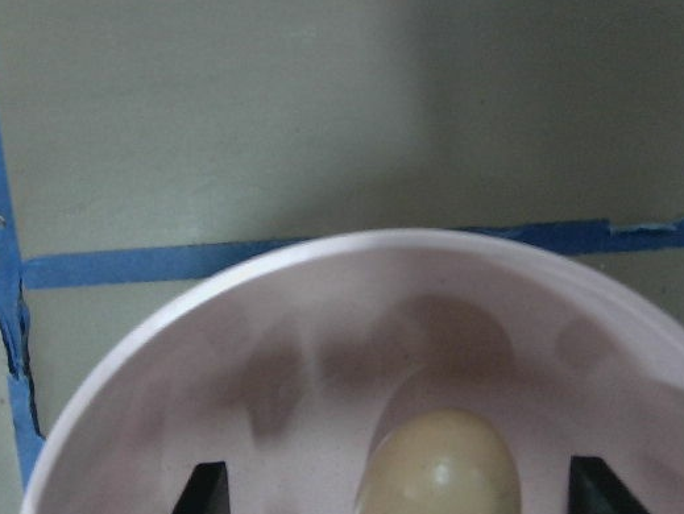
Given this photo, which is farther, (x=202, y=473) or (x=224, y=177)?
(x=224, y=177)

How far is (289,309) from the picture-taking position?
6.35 inches

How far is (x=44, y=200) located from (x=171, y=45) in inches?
2.25

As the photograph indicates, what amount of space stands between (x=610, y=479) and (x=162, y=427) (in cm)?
10.5

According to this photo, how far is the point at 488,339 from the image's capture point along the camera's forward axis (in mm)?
163

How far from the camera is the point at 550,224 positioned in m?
0.173

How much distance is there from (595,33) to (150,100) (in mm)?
123

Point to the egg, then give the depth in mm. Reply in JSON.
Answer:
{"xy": [439, 489], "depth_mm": 147}

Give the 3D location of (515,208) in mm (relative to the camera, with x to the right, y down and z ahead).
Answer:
(49, -14, 172)

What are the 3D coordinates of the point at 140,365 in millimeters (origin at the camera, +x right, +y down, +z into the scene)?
(-41, 22, 125)

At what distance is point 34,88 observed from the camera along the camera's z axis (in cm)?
17.0

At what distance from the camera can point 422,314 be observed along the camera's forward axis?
165 millimetres

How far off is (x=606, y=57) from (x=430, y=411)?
10.8cm

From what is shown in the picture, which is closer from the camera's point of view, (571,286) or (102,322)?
(571,286)

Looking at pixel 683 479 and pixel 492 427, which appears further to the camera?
pixel 492 427

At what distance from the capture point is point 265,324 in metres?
0.161

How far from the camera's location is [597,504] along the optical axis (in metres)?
0.121

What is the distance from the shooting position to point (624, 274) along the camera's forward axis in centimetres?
17.5
